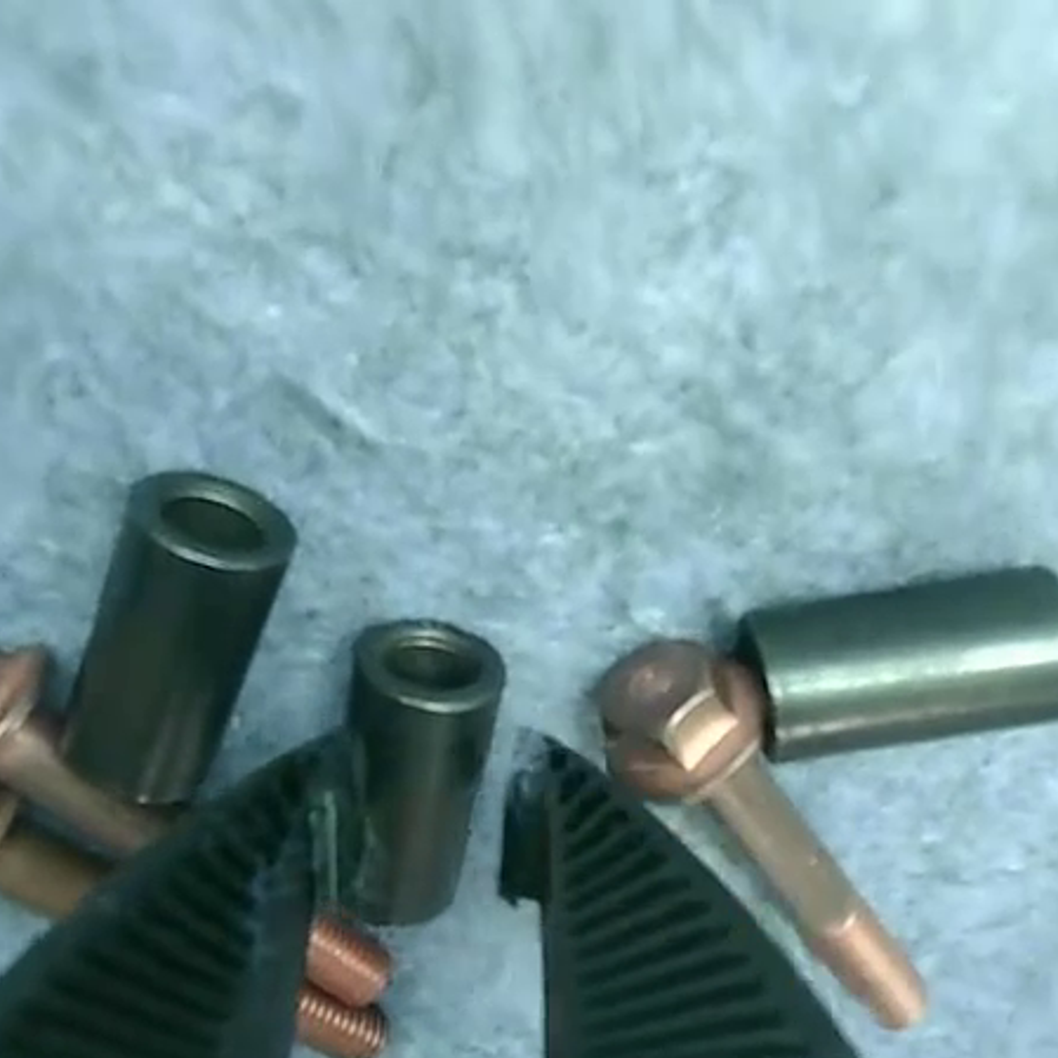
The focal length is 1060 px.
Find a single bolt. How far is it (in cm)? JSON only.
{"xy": [771, 835], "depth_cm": 13.2}
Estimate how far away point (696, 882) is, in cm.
10.0
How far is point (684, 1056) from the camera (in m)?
0.08
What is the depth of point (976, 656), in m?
0.11
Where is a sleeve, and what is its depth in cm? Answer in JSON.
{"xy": [430, 693], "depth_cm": 11.4}
